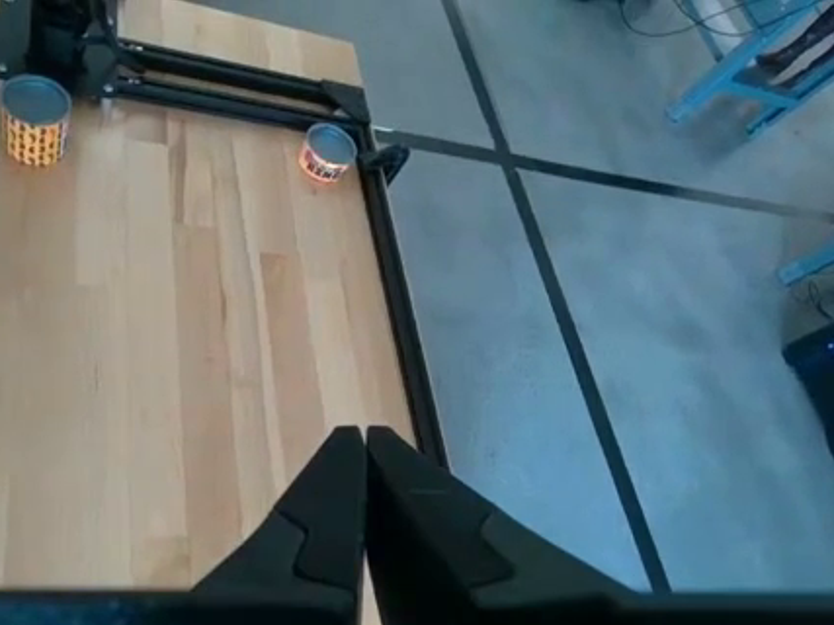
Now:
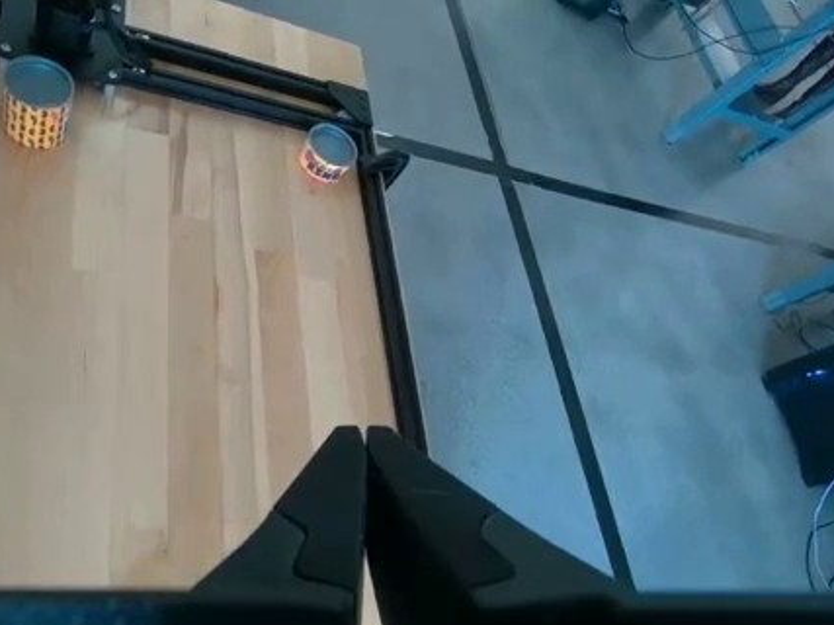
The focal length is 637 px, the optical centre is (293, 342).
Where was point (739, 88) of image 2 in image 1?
[741, 60]
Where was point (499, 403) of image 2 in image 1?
[514, 392]
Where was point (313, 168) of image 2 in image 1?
[313, 169]
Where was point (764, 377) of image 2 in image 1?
[785, 351]
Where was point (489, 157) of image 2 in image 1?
[491, 146]
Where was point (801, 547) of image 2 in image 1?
[832, 521]
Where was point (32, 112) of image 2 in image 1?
[30, 130]
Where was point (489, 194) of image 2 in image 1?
[493, 183]
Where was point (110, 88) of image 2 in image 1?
[106, 102]
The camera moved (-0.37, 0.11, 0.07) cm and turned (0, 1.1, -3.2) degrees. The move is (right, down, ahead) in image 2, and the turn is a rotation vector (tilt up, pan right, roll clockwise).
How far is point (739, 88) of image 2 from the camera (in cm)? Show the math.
Same point in image 1: (741, 60)
Lens distortion: small
Without the rotation = (741, 60) rotated by (0, -1.1, 3.2) degrees = (738, 89)
Parallax in x = 738 - 739 = -1 px, too small to triangulate
Depth by eye: about 285.9 cm
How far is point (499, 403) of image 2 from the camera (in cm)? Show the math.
Same point in image 1: (514, 392)
Lens distortion: small
Without the rotation = (514, 392) rotated by (0, -1.1, 3.2) degrees = (497, 404)
Parallax in x = 497 - 499 = -2 px, too small to triangulate
Depth by eye: about 189.9 cm
